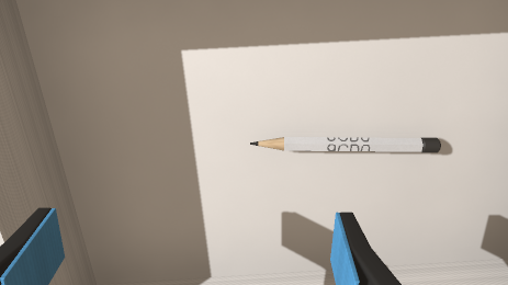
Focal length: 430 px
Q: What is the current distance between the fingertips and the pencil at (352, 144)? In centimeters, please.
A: 8.8 cm
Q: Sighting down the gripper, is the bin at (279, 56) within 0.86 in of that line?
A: Nope
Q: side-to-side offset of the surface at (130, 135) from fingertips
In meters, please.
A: Left 0.040 m
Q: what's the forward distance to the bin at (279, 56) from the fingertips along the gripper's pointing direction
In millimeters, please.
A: 65 mm
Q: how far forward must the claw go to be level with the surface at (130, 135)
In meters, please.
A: 0.065 m
